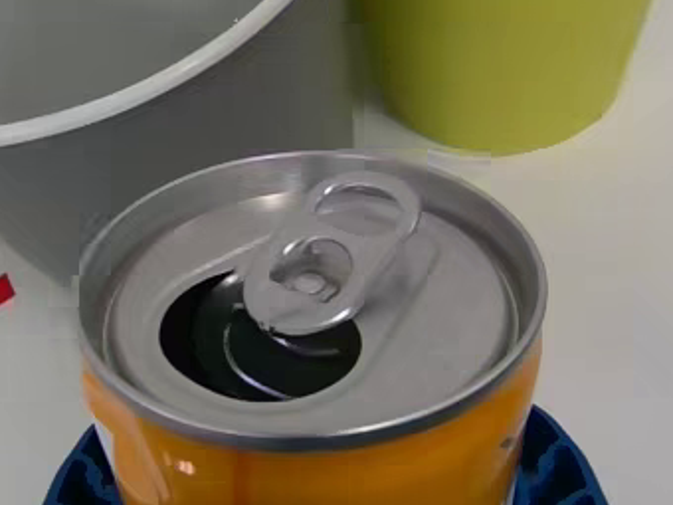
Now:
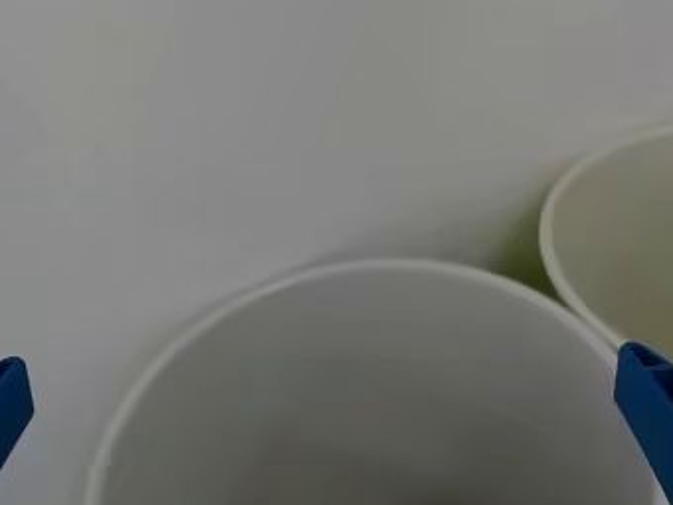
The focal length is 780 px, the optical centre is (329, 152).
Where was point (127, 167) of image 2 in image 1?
out of view
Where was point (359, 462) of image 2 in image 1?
[133, 14]
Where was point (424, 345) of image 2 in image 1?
out of view
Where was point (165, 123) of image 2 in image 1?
out of view
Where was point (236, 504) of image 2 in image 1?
[5, 58]
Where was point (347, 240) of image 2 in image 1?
out of view
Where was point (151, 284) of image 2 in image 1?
out of view
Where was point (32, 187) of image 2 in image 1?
out of view
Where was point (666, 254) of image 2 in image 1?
out of view
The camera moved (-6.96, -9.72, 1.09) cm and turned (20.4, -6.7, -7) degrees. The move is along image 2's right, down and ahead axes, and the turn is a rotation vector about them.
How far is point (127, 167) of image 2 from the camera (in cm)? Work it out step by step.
In image 1: out of view, so can't triangulate
Depth ≈ 31.8 cm
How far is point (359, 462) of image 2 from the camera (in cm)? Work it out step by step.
In image 1: (133, 14)
Lens distortion: small
With the camera's turn undone = (133, 14) rotated by (-20.4, 6.7, 7) degrees = (230, 277)
Parallax in y = 277 − 462 = -185 px
Pixels from centre = 277 − 152 = 125 px
Depth = (focal length × move down − pixels from centre × move ahead) ÷ parallax = (780 × (-9.72) − 125 × 1.09) ÷ (-185) = (-7581.6 − 136.25) ÷ (-185) = -7717.85 ÷ (-185) = 41.7 cm
